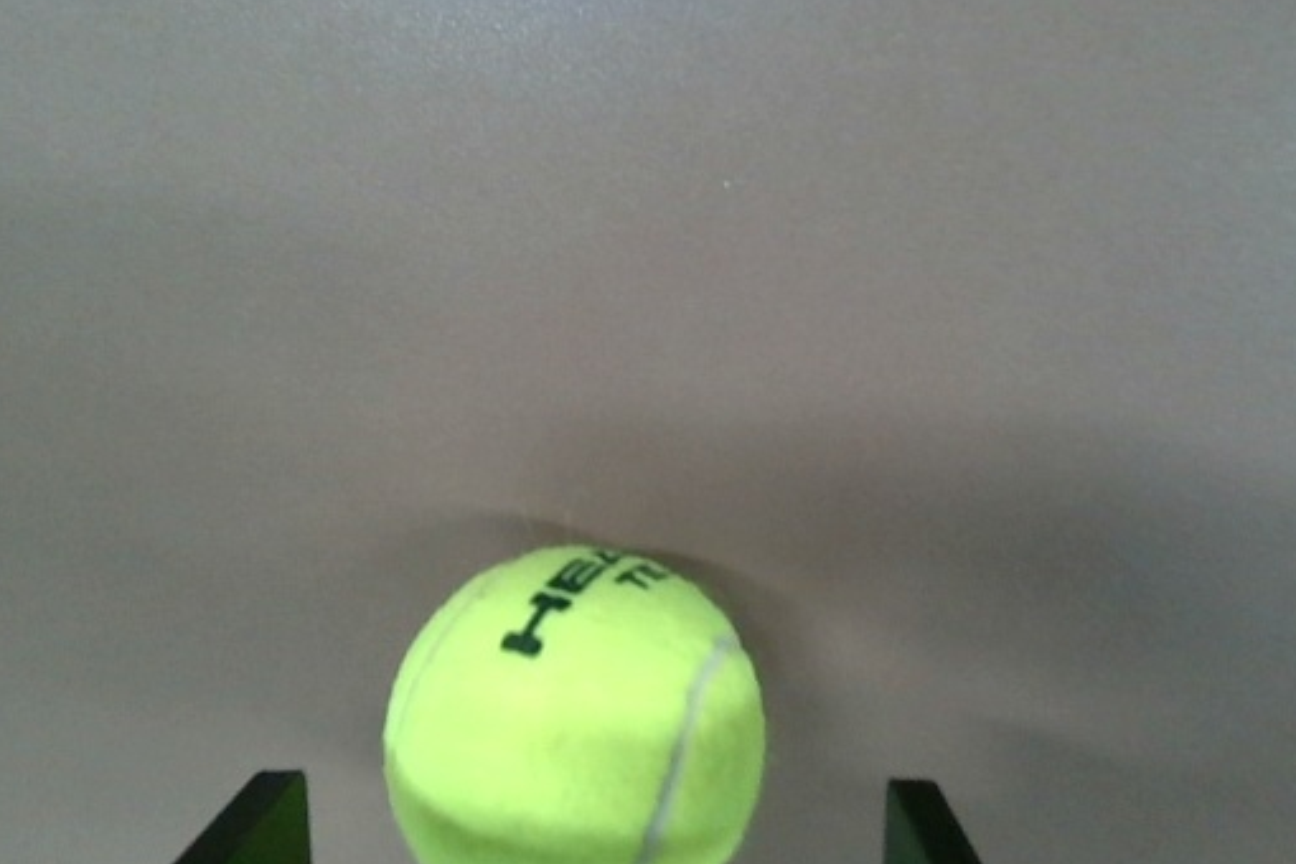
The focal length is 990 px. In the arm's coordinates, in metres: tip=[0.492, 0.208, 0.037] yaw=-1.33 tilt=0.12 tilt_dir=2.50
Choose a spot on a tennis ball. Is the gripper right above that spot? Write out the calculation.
Tennis ball: at (575, 715)
Where the gripper would land: (604, 799)
Gap right in the image ≈ -0.001 m
Gap up in the image ≈ 0.024 m
Image right, in the arm's axes = (cos(yaw), sin(yaw)) = (cos(-1.33), sin(-1.33)) = (0.238, -0.971)
Image up, in the arm's axes = (-sin(yaw), cos(yaw)) = (0.971, 0.238)
Move = gap right · image right + gap up · image up = -0.001 · (0.238, -0.971) + 0.024 · (0.971, 0.238) = (0.023, 0.007) m
Target = tip + move = (0.492, 0.208) + (0.023, 0.007) = (0.515, 0.215) m
Length of the move = √(0.023² + 0.007²) = 0.024 m
Lined up (within 0.02 m)? 0.024 ≥ 0.02, so no
